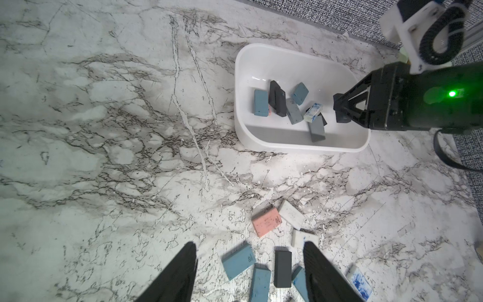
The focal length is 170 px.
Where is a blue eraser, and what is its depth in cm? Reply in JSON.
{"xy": [239, 261], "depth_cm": 23.3}
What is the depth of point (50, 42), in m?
0.23
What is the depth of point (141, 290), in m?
0.20
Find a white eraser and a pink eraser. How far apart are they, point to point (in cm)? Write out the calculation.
White eraser: at (289, 213), depth ≈ 27.0 cm
Pink eraser: at (269, 220), depth ≈ 25.7 cm
Gap in the image plane ≈ 3.4 cm
Depth gap = 27.0 - 25.7 = 1.3 cm
Distance = √(gap in the image plane² + depth gap²) = √(3.4² + 1.3²) = 3.6 cm
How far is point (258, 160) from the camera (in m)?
0.29
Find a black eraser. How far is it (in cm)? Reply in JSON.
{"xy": [282, 281], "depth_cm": 24.3}
